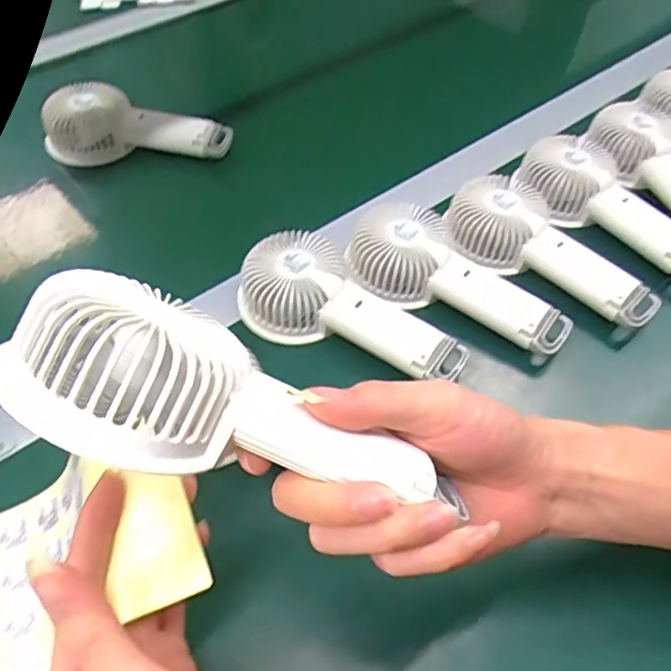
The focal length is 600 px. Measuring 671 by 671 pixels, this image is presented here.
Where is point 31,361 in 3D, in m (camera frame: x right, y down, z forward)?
(-0.097, 0.008, 0.191)

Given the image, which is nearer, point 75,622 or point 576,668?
point 75,622

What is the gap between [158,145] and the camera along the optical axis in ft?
1.858

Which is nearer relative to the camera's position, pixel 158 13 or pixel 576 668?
pixel 576 668

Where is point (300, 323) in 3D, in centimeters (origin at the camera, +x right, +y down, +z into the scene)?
(-2.6, -0.9, 44.0)

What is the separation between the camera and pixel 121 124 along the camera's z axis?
0.568 metres

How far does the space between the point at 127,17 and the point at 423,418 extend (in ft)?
2.482

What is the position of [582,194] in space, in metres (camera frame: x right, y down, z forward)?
(0.209, -0.120, 0.507)

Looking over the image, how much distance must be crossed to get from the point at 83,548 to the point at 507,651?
9.42 inches

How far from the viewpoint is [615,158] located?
0.530m

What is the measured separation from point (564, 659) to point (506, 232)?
29.9cm

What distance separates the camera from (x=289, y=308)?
0.434 meters

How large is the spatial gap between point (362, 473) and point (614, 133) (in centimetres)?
47.0

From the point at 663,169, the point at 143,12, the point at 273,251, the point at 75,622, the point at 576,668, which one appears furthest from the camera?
the point at 143,12

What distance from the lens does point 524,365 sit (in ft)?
1.471

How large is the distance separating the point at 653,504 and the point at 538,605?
0.101 meters

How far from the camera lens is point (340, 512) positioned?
0.687 ft

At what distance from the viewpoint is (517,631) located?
0.343 metres

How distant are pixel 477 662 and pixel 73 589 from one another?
0.781 feet

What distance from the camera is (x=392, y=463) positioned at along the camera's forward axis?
22.7 centimetres

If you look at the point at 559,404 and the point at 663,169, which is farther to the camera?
the point at 663,169

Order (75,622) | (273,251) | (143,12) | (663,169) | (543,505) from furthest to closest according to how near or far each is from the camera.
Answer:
1. (143,12)
2. (663,169)
3. (273,251)
4. (543,505)
5. (75,622)

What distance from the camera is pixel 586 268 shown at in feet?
1.522
